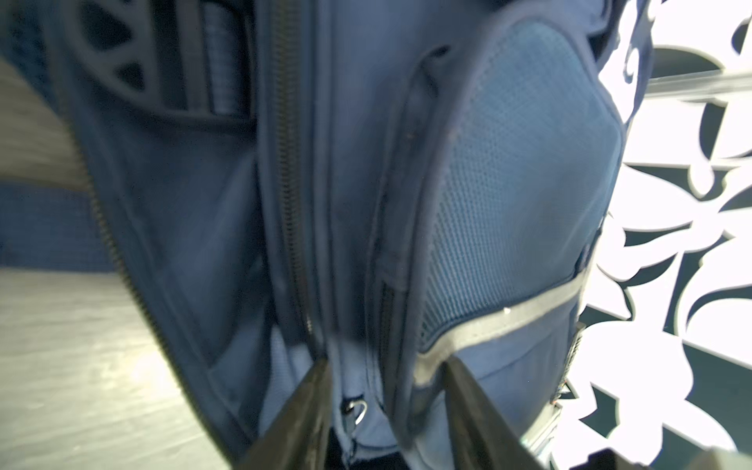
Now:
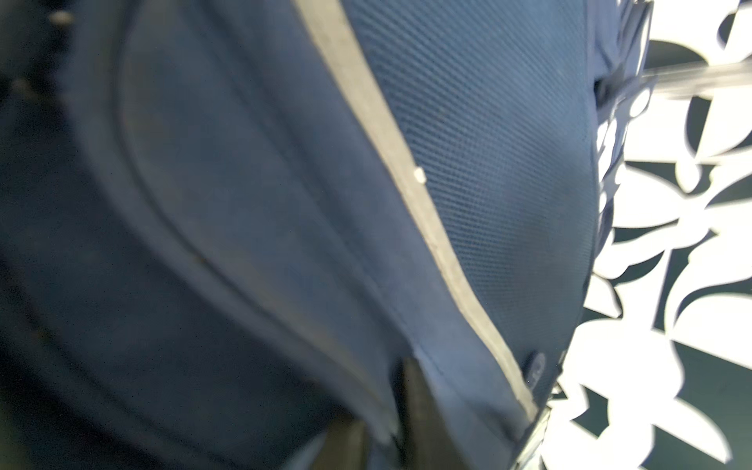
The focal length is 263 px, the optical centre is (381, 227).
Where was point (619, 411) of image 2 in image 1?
[628, 412]
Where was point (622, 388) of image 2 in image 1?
[632, 388]
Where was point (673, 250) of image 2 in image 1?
[686, 254]
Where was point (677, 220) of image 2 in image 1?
[690, 223]
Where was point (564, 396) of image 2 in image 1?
[573, 396]
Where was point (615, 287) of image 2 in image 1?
[625, 289]
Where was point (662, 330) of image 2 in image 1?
[672, 333]
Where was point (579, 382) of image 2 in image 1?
[590, 380]
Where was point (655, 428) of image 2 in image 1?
[663, 428]
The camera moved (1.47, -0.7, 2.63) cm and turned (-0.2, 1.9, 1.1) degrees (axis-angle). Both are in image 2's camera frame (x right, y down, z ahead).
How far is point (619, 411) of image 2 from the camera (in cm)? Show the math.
In image 1: (628, 412)
Lens distortion: small, but non-square pixels can throw off triangulation
Depth ≈ 56.9 cm
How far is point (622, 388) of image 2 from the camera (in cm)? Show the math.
In image 1: (632, 388)
Lens distortion: small, but non-square pixels can throw off triangulation
Depth ≈ 56.7 cm
